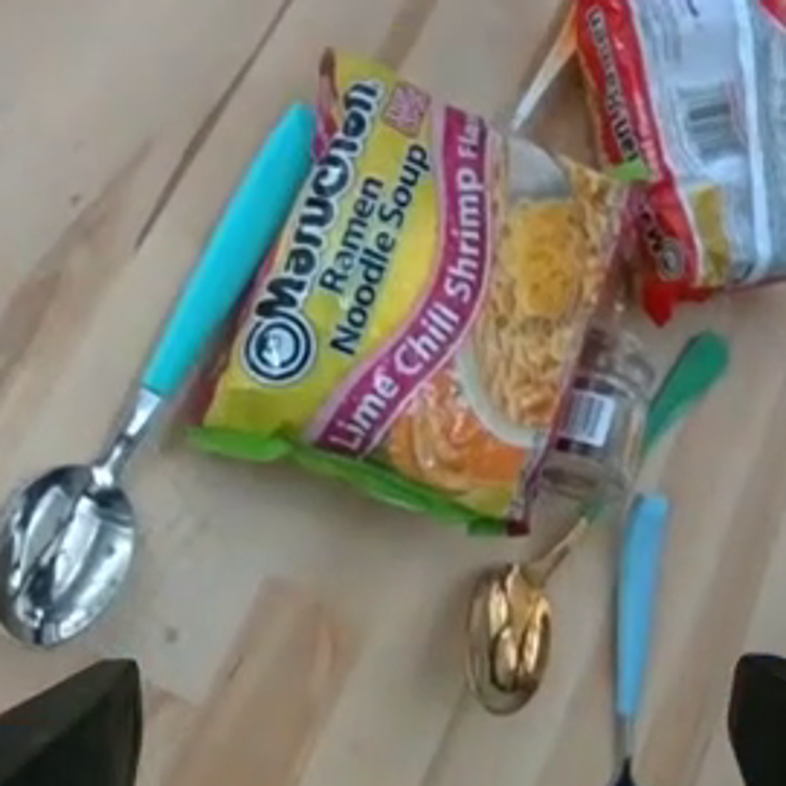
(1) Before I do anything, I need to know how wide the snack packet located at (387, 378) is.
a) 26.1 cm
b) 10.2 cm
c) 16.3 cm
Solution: b
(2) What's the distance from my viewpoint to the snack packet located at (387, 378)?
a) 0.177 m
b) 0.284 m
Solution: b
